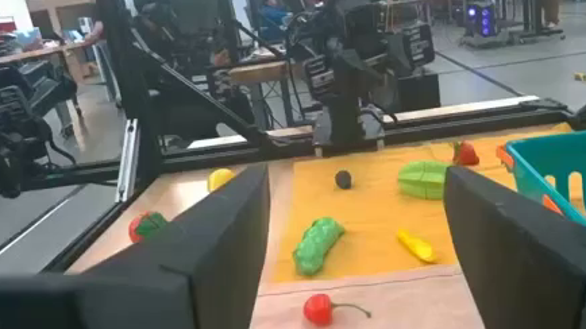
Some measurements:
I'm trying to aim at the small red toy seen at 317,308 — tell me the sideways and up/down shift. left 1.4 cm, down 22.0 cm
Is it a move to the right to line the TCP up with the green cabbage-like toy seen at 320,235? no
How much should the hand move up or down, in its own frame, to line up with the green cabbage-like toy seen at 320,235? down 22.3 cm
Forward distance along the tool axis, fingertips to the green cabbage-like toy seen at 320,235? approximately 29.0 cm
